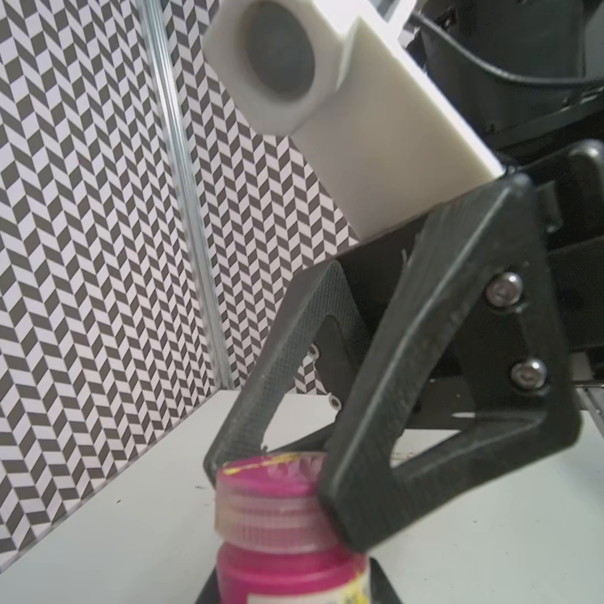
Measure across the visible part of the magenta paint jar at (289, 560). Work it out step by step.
Physical size ≈ 3.0 cm
Opposite edges: (217, 562), (368, 559)
Size in the image = sqrt((368 - 217)^2 + (562 - 559)^2) = 151 px
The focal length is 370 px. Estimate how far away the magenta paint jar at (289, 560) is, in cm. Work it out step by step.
Depth = focal length * physical size / size in the image = 370 * 3.0 / 151 = 7.4 cm
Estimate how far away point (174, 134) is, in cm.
72.5
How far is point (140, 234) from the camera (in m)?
0.67
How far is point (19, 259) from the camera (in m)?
0.48
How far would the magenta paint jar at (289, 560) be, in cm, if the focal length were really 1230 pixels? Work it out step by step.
Depth = focal length * physical size / size in the image = 1230 * 3.0 / 151 = 24.4 cm
